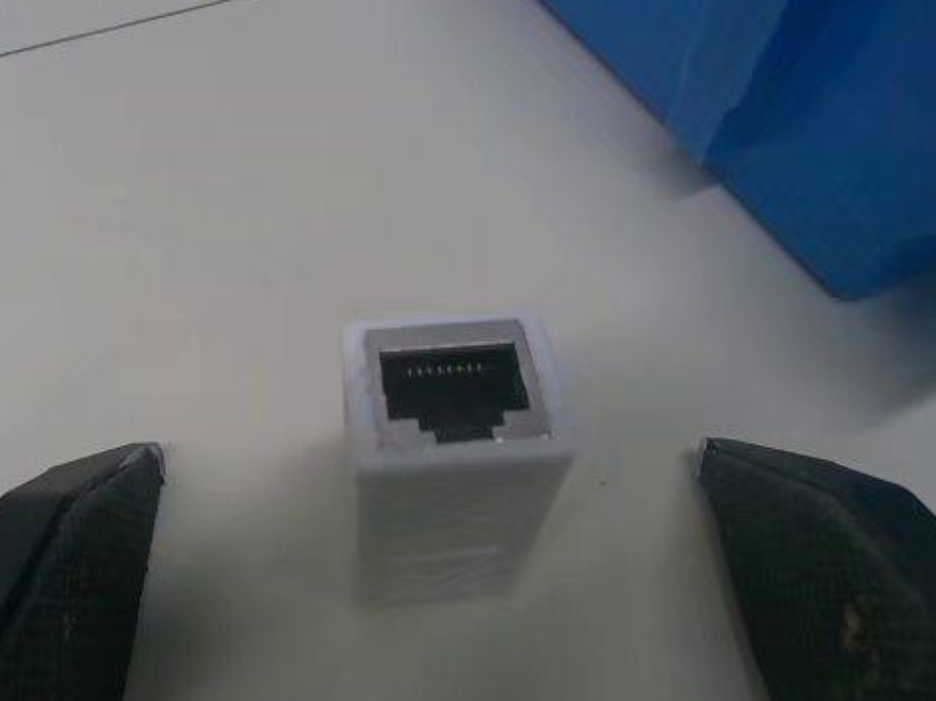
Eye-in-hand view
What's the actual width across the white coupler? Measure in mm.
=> 21
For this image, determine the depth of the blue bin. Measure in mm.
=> 111
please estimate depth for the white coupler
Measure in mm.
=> 75
